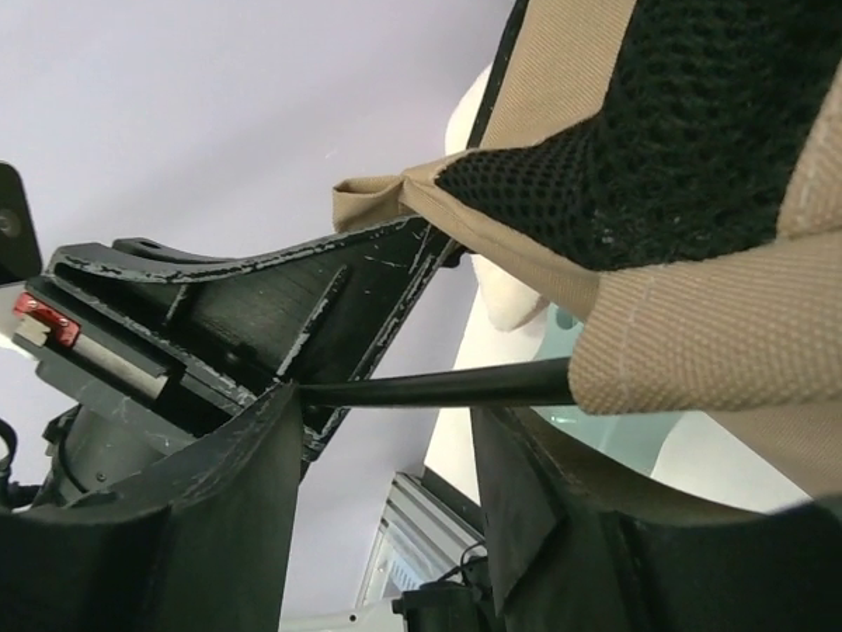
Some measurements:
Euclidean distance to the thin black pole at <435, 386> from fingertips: 1.8 in.
